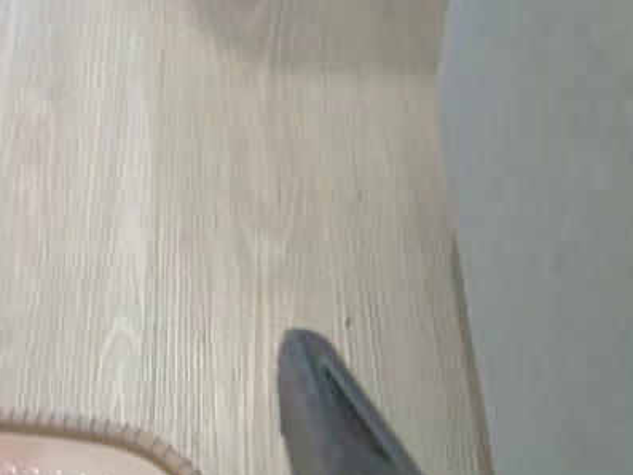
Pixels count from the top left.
1. Estimate the real-world distance between the point at column 466, row 164 and the point at column 64, row 104. (Unit: m)
0.387 metres.
2. How far is the point at column 467, row 185 located from the point at column 357, row 271? (Unit: m)
0.185 metres.
3. Find which of the point at column 467, row 185 and the point at column 598, row 3 lies farther from the camera.
The point at column 467, row 185.
4. What's the length of the vector from the point at column 155, row 40 to the point at column 86, row 467? (Unit: m)
0.440 metres.
5. Tell me which of the point at column 64, row 104 and the point at column 466, row 164 is more distant from the lens.
The point at column 64, row 104.
6. How far from the camera would you say the point at column 155, row 40 is? (Unit: m)
0.689 metres.
7. How far into the scene is the point at column 357, row 271, counting from the camera? (Unit: m)
0.567 metres.
8. The point at column 86, row 467 — depth? (Unit: m)
0.354 metres.
